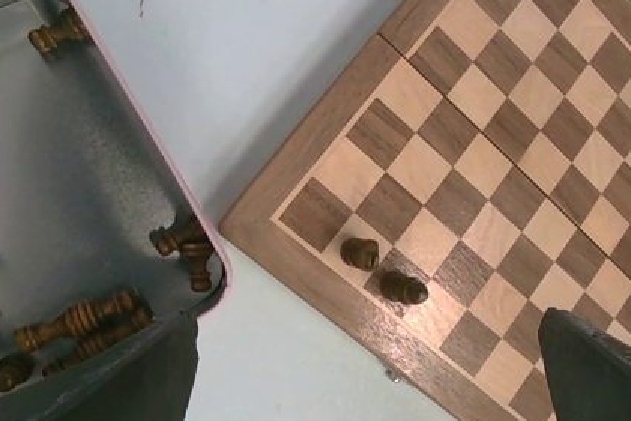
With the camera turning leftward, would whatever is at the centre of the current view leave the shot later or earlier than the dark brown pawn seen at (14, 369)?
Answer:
Earlier.
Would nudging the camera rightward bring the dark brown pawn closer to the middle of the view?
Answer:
No.
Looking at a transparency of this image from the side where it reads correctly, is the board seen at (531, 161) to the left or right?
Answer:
Right.
